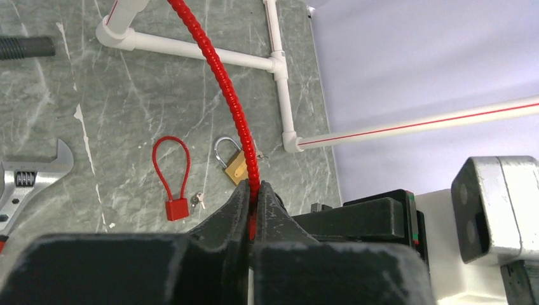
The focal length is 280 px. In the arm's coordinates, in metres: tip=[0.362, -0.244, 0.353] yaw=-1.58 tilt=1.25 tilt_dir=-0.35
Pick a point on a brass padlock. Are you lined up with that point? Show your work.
Brass padlock: pixel (234, 166)
Spot straight below the gripper: (96, 201)
Error right in the picture: about 0.222 m
Error up in the picture: about 0.076 m
Picture right, in the arm's axes = (cos(yaw), sin(yaw)) = (cos(-1.58), sin(-1.58)) = (-0.009, -1.000)
Picture up, in the arm's axes = (-sin(yaw), cos(yaw)) = (1.000, -0.009)
Move = error right * picture right + error up * picture up = 0.222 * (-0.009, -1.000) + 0.076 * (1.000, -0.009) = (0.074, -0.223) m
Target = tip + move = (0.362, -0.244) + (0.074, -0.223) = (0.436, -0.467) m
Distance to move = sqrt(0.074^2 + (-0.223)^2) = 0.235 m
Lined up (within 0.02 m)? 0.235 >= 0.02, so no
